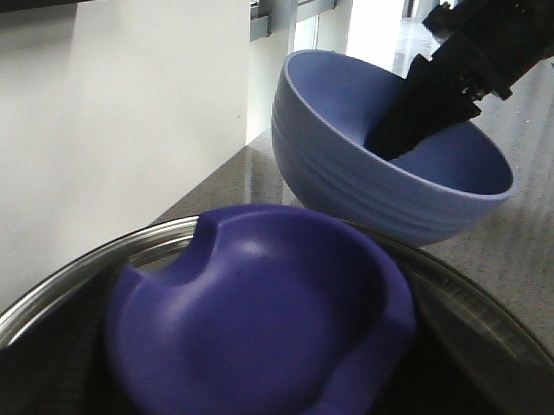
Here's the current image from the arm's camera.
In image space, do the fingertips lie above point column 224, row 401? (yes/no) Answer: Yes.
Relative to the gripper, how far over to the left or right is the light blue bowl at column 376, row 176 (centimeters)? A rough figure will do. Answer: 6 cm to the right to line up with the light blue bowl at column 376, row 176.
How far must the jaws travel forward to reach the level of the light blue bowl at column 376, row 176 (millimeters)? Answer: The light blue bowl at column 376, row 176: 127 mm.
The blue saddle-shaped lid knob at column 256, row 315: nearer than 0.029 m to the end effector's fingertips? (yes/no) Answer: yes
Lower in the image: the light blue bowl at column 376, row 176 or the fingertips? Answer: In the image, the fingertips appear lower than the light blue bowl at column 376, row 176.
